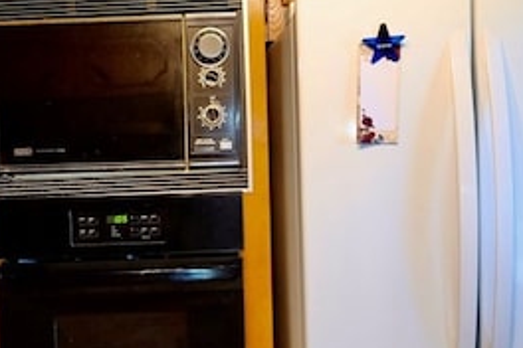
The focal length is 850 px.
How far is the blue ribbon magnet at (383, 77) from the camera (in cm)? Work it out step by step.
Edge pixels: (383, 23), (375, 146)
True span ≈ 26.4 cm
Apparent span = √((383 - 375)² + (146 - 23)²) = 123 px
Distance = focal length × true span / apparent span = 850 × 26.4 / 123 = 182.4 cm
